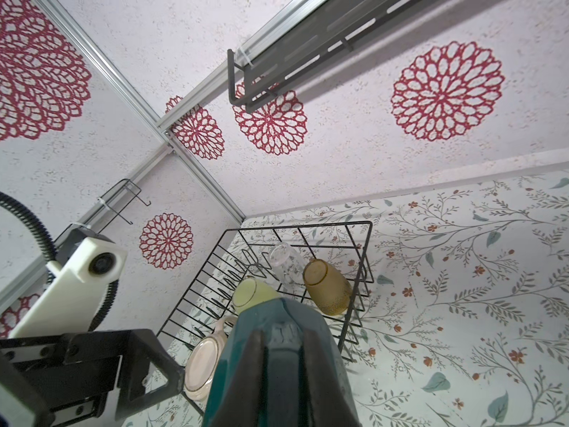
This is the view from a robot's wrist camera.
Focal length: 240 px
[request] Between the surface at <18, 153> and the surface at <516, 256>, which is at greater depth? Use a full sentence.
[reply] Of the surface at <18, 153> and the surface at <516, 256>, the one farther from the camera is the surface at <18, 153>.
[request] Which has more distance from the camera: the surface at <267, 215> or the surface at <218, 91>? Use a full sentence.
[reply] In this photo, of the surface at <218, 91> and the surface at <267, 215>, the more distant one is the surface at <267, 215>.
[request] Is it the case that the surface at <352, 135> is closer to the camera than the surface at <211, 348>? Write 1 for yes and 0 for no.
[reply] 0
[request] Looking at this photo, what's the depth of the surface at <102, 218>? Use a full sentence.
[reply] The surface at <102, 218> sits 638 millimetres from the camera.
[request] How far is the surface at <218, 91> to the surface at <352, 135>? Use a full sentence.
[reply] The distance separating the surface at <218, 91> and the surface at <352, 135> is roughly 360 millimetres.
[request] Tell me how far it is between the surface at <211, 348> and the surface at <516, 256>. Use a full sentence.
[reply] The 3D distance between the surface at <211, 348> and the surface at <516, 256> comes to 481 millimetres.
